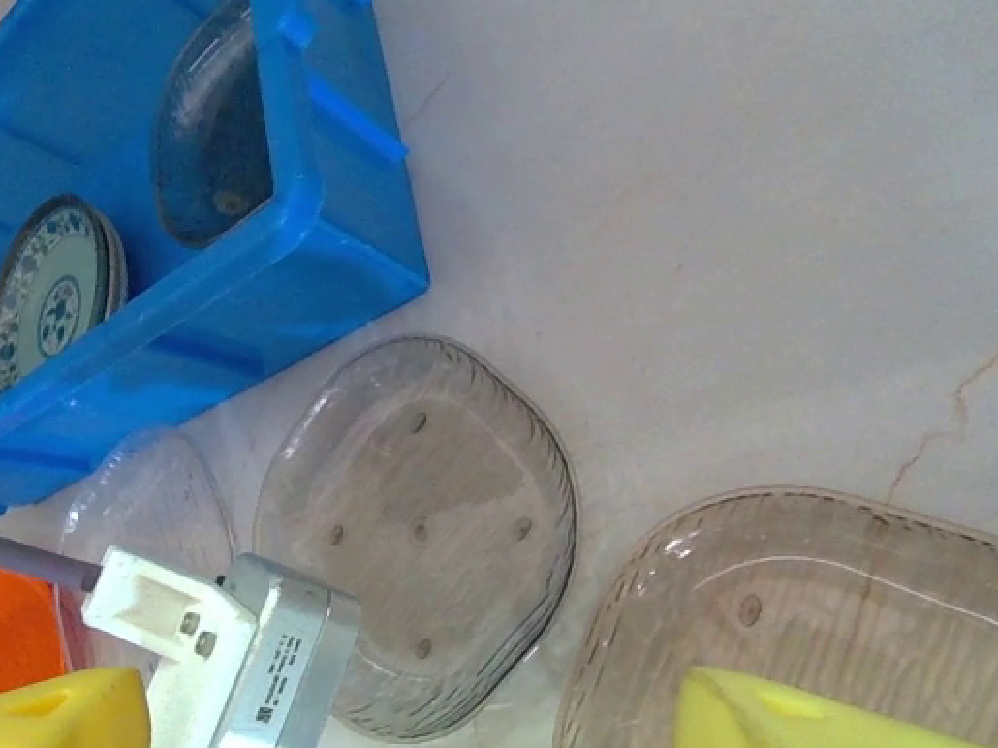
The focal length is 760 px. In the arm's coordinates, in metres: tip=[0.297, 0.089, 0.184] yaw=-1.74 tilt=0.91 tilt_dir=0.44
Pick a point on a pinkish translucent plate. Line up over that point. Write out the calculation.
Pinkish translucent plate: pixel (793, 626)
Spot straight below the gripper: (749, 657)
Error right in the picture: about 0.014 m
Error up in the picture: about 0.008 m
Picture right, in the arm's axes = (cos(yaw), sin(yaw)) = (cos(-1.74), sin(-1.74)) = (-0.168, -0.986)
Picture up, in the arm's axes = (-sin(yaw), cos(yaw)) = (0.986, -0.168)
Move = error right * picture right + error up * picture up = 0.014 * (-0.168, -0.986) + 0.008 * (0.986, -0.168) = (0.006, -0.015) m
Target = tip + move = (0.297, 0.089) + (0.006, -0.015) = (0.303, 0.074) m
Distance to move = sqrt(0.006^2 + (-0.015)^2) = 0.016 m
Lined up before the move (within 0.02 m)? 0.016 < 0.02, so yes
